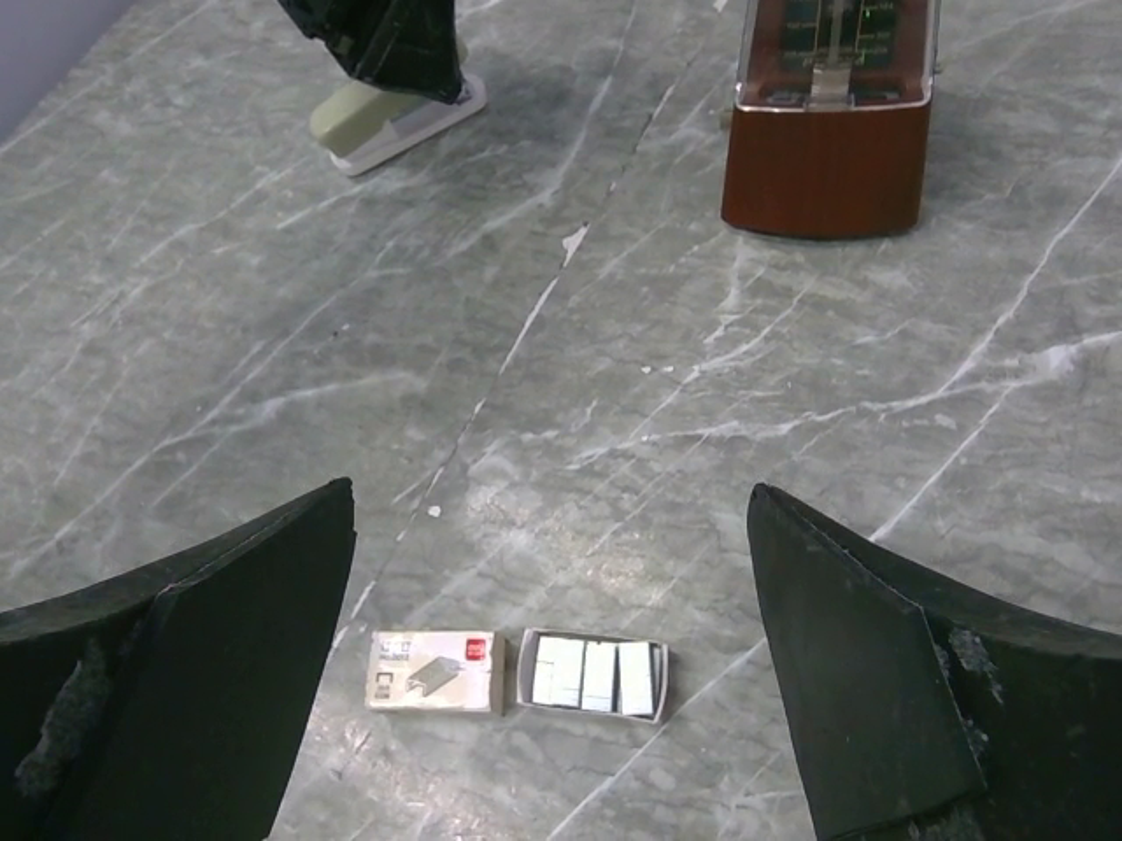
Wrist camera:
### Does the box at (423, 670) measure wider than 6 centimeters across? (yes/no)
No.

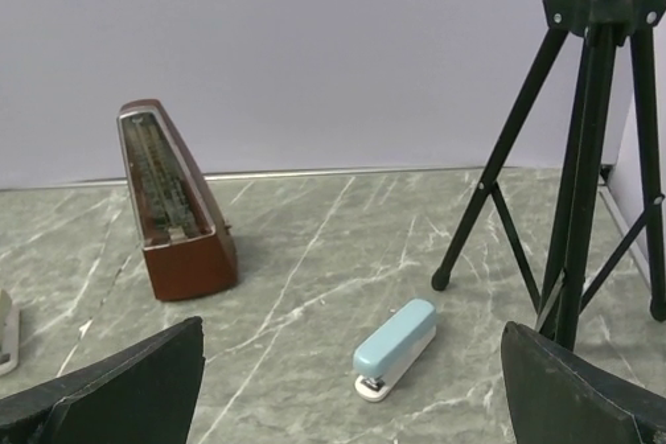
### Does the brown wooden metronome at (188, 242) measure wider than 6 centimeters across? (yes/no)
Yes.

